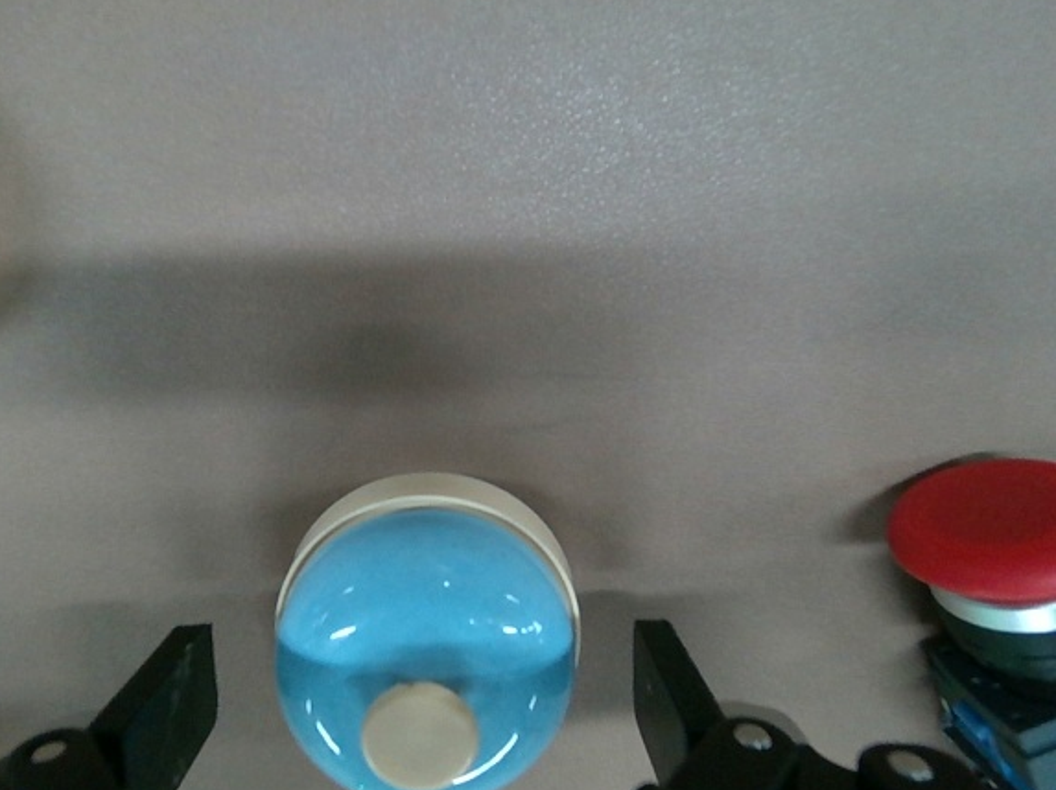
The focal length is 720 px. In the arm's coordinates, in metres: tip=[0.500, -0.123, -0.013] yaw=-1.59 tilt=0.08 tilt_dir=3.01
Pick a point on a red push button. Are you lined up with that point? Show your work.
Red push button: at (985, 540)
Where the gripper would land: (423, 636)
Error right in the picture ≈ 0.105 m
Error up in the picture ≈ 0.034 m
Picture right, in the arm's axes = (cos(yaw), sin(yaw)) = (cos(-1.59), sin(-1.59)) = (-0.019, -1.000)
Picture up, in the arm's axes = (-sin(yaw), cos(yaw)) = (1.000, -0.019)
Move = error right × picture right + error up × picture up = 0.105 × (-0.019, -1.000) + 0.034 × (1.000, -0.019) = (0.032, -0.106) m
Target = tip + move = (0.500, -0.123) + (0.032, -0.106) = (0.532, -0.229) m
Length of the move = √(0.032² + (-0.106)²) = 0.111 m
Lined up (within 0.02 m)? 0.111 ≥ 0.02, so no
